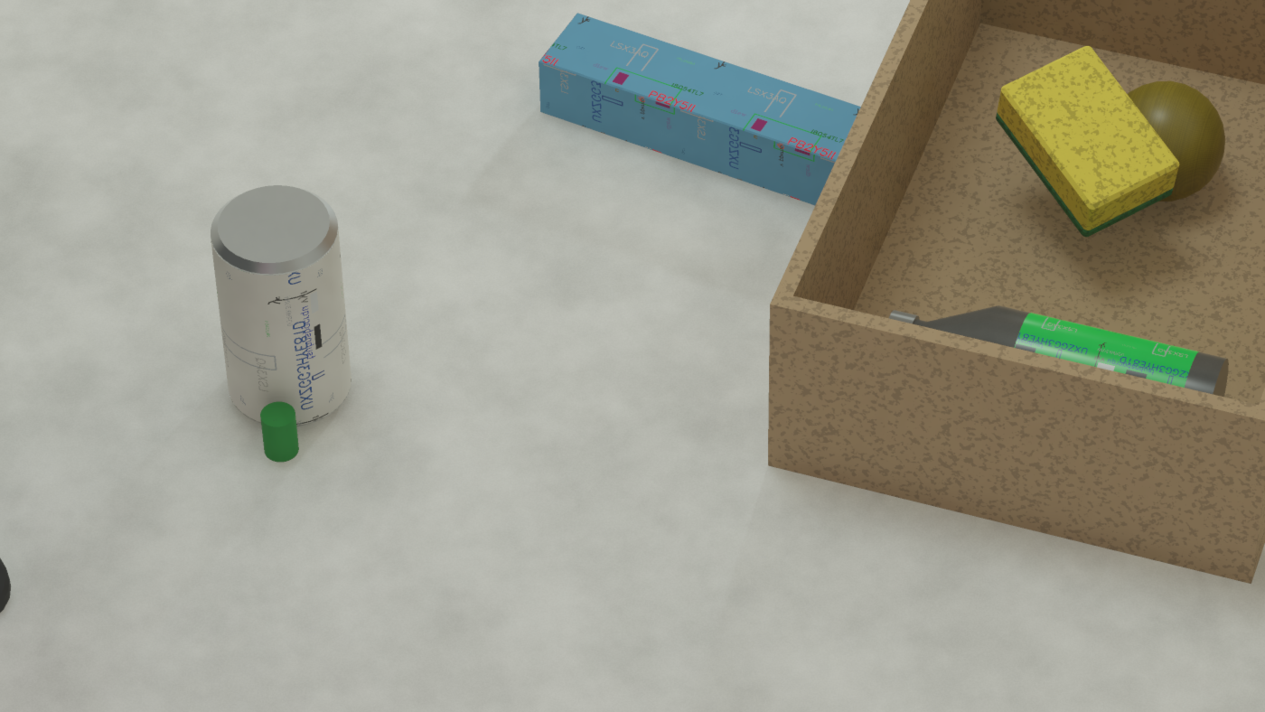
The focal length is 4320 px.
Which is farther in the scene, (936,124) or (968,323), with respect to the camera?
(936,124)

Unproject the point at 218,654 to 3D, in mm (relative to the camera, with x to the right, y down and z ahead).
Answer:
(-210, 151, 2185)

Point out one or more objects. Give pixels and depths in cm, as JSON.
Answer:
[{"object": "sponge", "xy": [1087, 141], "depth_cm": 232.5}, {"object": "can", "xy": [282, 302], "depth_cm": 222.3}]

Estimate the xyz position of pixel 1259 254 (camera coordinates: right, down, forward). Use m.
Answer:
(0.344, -0.056, 2.372)

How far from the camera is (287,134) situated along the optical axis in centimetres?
245.6

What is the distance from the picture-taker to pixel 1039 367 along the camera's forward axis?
2151 mm

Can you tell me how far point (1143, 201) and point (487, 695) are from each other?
0.46 meters

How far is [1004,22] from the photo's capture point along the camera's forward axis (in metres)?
2.50

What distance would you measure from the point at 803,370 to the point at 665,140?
0.26 meters

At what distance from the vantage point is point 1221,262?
2.37m

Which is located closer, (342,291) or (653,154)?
(342,291)

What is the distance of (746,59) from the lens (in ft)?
8.19

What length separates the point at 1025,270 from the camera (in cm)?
236.6

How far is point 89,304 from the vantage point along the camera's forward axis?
2.36 meters

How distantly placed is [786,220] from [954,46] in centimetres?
14.8

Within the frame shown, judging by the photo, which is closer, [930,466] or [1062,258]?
[930,466]

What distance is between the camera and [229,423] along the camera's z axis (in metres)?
2.30

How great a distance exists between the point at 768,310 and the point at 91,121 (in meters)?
0.41
